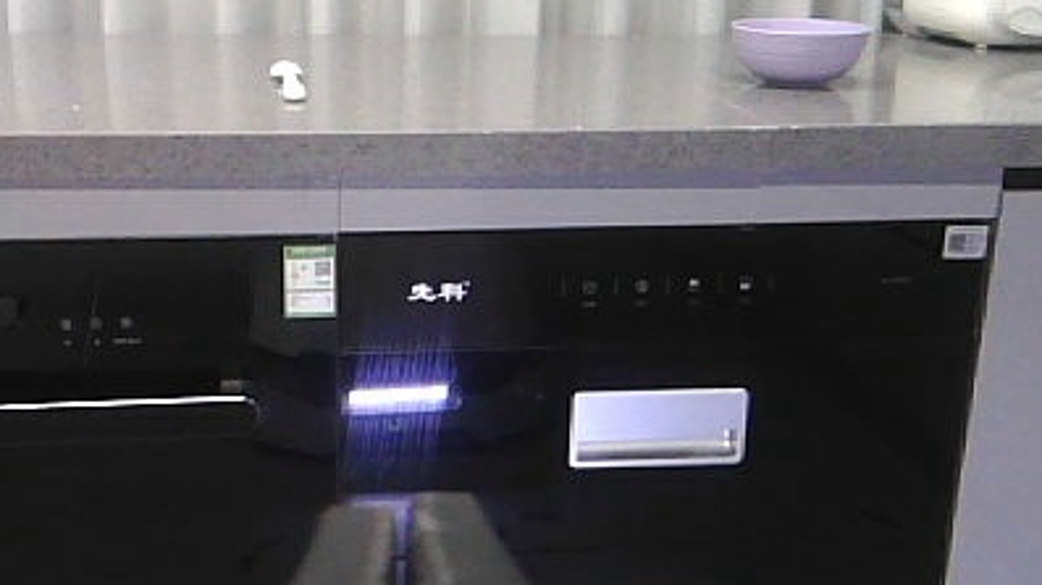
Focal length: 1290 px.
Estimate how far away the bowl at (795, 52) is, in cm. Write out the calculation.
Real size ≈ 11.1 cm
Edges: (738, 52), (859, 52)
Size in pixels = 859 - 738 = 121 px
Distance = focal length × real size / size in pixels = 1290 × 11.1 / 121 = 118.3 cm
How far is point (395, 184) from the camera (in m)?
1.073
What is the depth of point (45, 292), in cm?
107.0
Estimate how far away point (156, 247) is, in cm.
107.0
